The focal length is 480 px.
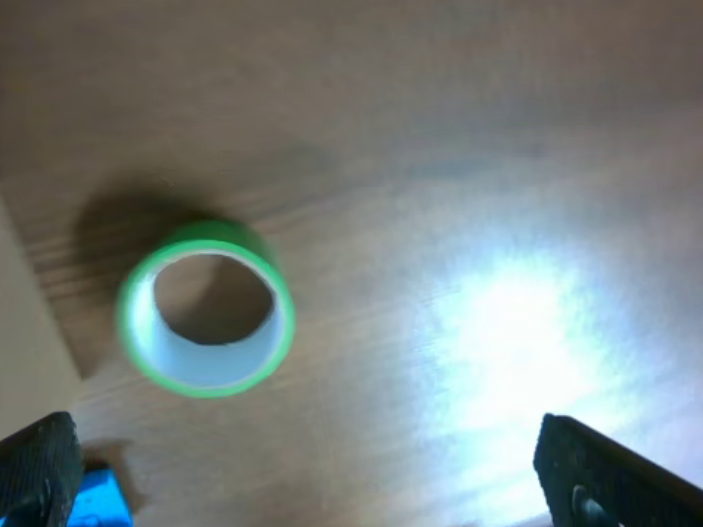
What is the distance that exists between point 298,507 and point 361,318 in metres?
0.157

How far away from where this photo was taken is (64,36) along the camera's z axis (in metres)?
0.239

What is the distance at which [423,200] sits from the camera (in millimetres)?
307

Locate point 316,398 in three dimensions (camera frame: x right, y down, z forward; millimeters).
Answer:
(-25, 93, 331)

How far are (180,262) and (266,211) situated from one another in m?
0.061

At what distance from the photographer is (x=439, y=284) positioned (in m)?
0.326

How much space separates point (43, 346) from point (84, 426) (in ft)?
0.268

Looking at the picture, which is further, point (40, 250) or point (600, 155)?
point (600, 155)

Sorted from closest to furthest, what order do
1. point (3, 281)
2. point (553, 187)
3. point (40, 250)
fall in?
point (3, 281)
point (40, 250)
point (553, 187)

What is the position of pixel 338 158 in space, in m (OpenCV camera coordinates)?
(-0.008, -0.063, 0.288)

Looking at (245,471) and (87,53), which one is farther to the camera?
(245,471)

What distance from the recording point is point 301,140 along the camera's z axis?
0.280 metres

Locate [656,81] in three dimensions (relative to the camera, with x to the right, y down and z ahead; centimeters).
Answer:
(19.3, -11.6, 31.7)

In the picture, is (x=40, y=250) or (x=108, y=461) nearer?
(x=40, y=250)

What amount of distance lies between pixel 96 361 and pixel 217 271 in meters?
0.098

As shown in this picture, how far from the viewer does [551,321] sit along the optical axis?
0.353 meters

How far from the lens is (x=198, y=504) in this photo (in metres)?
0.337

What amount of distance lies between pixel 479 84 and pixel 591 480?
25.9 centimetres

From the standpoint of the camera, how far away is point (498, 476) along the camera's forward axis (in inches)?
15.15

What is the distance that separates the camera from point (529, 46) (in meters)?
0.293

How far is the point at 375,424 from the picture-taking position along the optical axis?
13.68 inches

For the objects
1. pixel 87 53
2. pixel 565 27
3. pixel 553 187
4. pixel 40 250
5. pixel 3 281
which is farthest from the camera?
pixel 553 187

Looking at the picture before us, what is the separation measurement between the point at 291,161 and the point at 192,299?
10.6 centimetres
